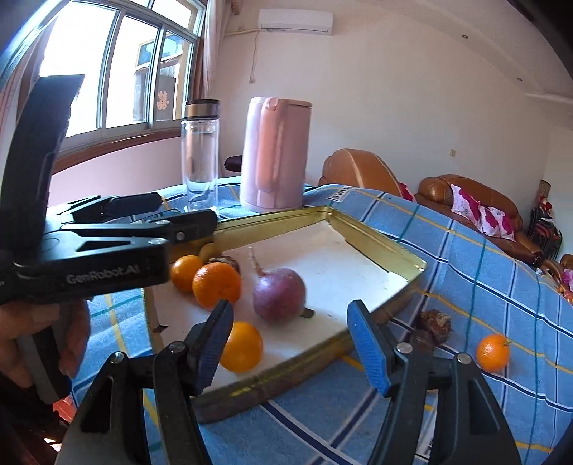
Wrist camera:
Ranking the spot at (233, 347) and the spot at (168, 368) by depth, the farther comes out as the spot at (233, 347).
From where the picture was taken, the spot at (397, 229) is about 13.8 in away.
Between the spot at (214, 395) and the spot at (340, 163), the distance is 63.0 in.
Between the spot at (285, 220) and the spot at (214, 395), the nearer to the camera turns out to be the spot at (214, 395).
Between the spot at (340, 163) and the spot at (234, 170), the lens is nearest to the spot at (340, 163).
